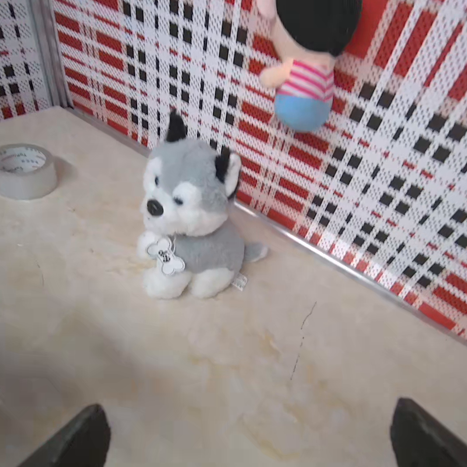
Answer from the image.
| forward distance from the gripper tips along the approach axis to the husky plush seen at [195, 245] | 29.5 centimeters |
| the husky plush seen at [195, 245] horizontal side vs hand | Left |
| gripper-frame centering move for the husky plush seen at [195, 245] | 6.8 centimeters left / 7.2 centimeters down |
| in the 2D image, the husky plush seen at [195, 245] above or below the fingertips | Above |
